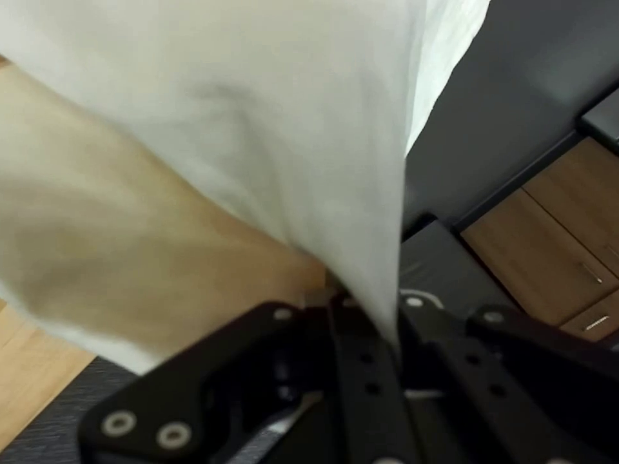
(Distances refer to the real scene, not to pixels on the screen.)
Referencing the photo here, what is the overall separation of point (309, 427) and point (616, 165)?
227.4 centimetres

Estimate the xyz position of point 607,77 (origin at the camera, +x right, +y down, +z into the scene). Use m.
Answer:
(1.164, -0.610, 1.958)

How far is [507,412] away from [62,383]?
1.363 feet

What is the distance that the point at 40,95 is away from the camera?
189 millimetres

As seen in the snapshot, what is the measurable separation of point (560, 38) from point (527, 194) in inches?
26.73

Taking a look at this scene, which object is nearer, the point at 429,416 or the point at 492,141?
the point at 429,416

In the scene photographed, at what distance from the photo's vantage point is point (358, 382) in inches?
3.51

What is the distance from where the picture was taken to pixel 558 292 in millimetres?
1931

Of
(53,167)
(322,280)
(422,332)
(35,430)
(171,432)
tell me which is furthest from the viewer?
(35,430)

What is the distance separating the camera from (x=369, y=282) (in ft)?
0.446

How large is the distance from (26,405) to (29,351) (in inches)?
3.38

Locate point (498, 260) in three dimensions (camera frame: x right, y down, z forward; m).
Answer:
(0.805, 0.120, 2.100)

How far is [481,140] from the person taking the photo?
6.223ft

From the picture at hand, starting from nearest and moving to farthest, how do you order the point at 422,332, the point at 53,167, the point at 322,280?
the point at 422,332 → the point at 322,280 → the point at 53,167

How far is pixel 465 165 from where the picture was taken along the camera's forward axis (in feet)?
6.464

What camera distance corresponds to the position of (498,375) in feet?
0.309

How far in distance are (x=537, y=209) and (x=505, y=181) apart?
7.32 inches

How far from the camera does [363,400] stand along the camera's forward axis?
0.273 feet

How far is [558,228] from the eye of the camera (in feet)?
6.620

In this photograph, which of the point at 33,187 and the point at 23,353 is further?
the point at 23,353

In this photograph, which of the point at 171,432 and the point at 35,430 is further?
the point at 35,430

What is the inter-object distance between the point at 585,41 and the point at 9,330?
1999 mm

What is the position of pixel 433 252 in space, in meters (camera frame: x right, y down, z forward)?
(0.537, 0.091, 2.110)
